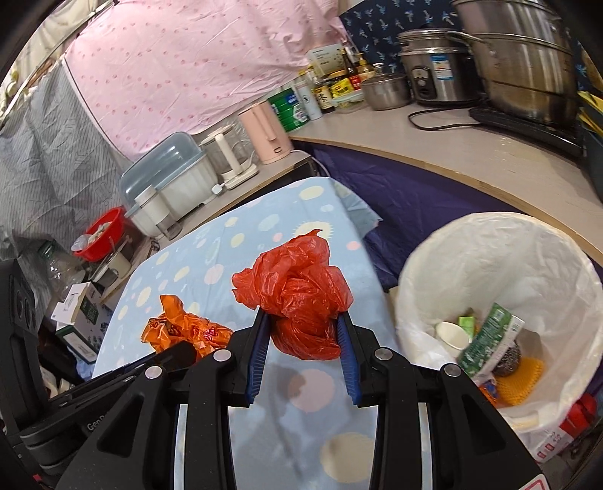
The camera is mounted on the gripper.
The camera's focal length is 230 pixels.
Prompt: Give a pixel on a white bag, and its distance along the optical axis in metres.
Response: (490, 271), 0.263 m

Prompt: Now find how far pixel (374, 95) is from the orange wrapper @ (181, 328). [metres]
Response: Approximately 0.832 m.

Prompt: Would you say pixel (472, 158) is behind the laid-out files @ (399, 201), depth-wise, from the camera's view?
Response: No laid-out files in view.

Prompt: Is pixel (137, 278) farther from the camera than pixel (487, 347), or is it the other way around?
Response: Pixel (137, 278).

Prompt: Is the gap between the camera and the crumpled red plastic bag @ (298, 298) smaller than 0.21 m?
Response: Yes.

